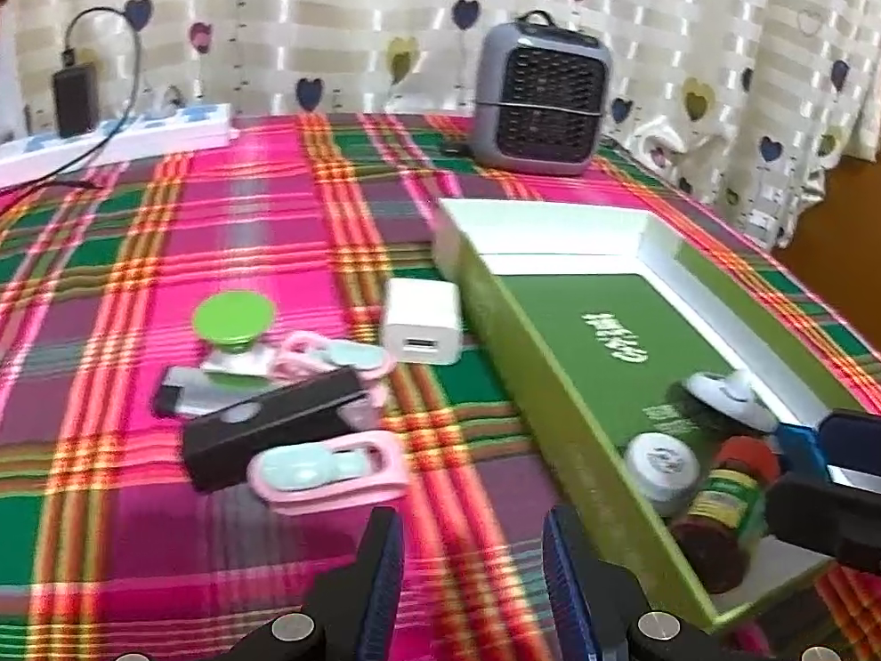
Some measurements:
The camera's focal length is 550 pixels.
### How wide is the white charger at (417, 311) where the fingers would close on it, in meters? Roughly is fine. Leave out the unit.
0.03

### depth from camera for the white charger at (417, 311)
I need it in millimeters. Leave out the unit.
232

